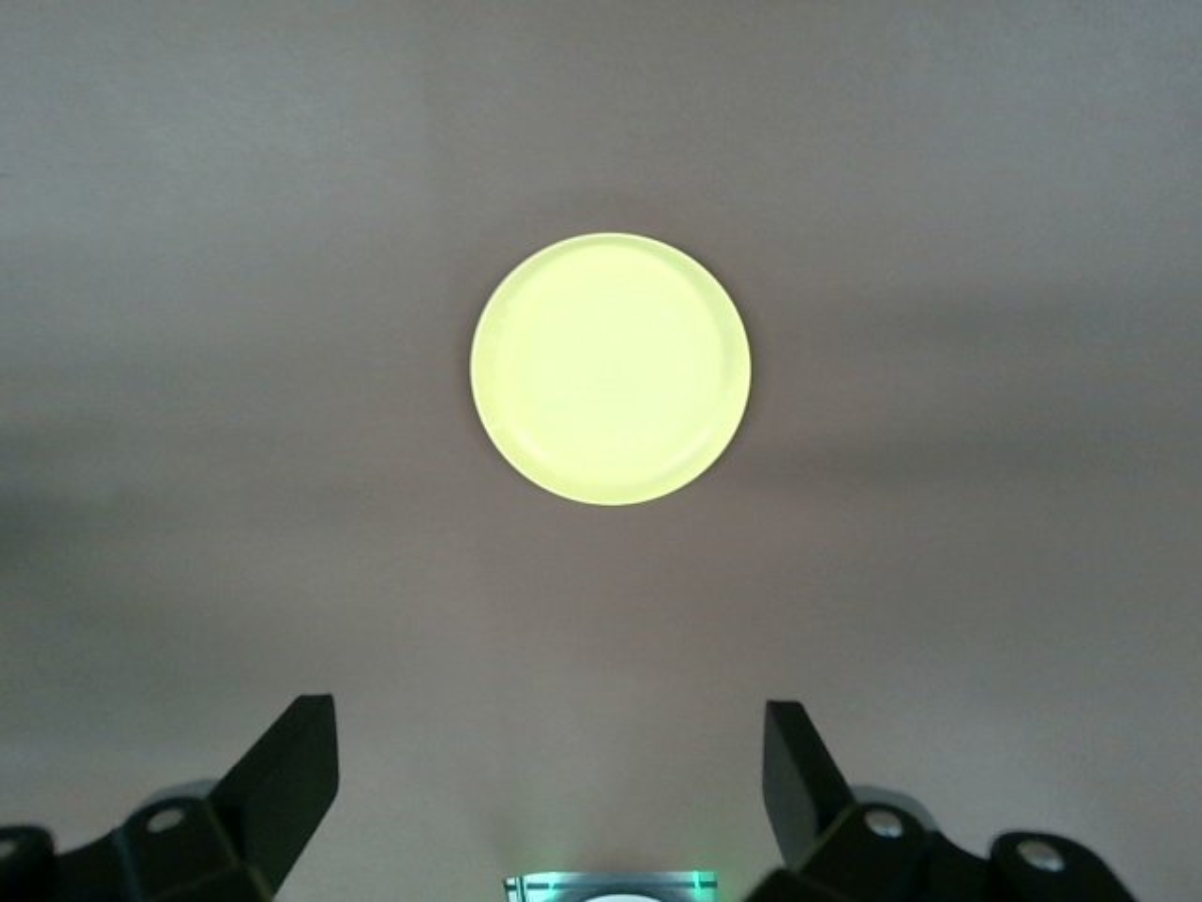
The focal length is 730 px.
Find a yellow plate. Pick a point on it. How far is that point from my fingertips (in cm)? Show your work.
Where the fingertips would meet: pixel (557, 718), depth ≈ 16.4 cm
Yellow plate: pixel (611, 357), depth ≈ 49.5 cm
Forward = object depth - fingertip depth = 49.5 - 16.4 = 33.1 cm
Right of the fingertips ≈ 1.5 cm
Down from the fingertips ≈ -12.5 cm
Straight-line distance = sqrt(forward^2 + right^2 + down^2) = sqrt(33.1^2 + 1.5^2 + (-12.5)^2) = 35.4 cm
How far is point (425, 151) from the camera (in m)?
0.456
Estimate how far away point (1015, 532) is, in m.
0.532
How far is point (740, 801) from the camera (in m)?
0.624
